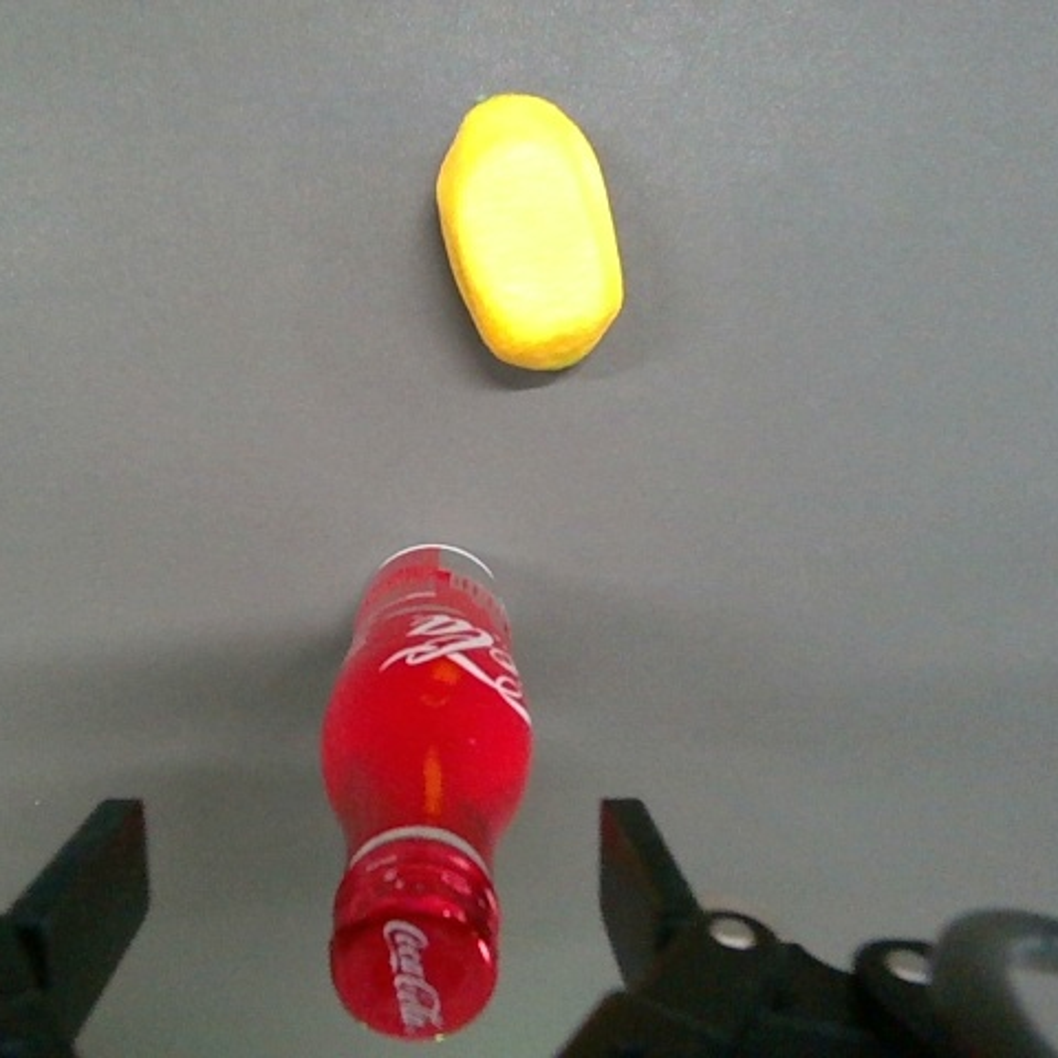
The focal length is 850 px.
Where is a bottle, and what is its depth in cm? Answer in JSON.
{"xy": [428, 728], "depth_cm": 17.6}
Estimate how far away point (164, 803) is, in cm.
33.2
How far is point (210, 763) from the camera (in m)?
0.328
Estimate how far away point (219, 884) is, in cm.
33.9
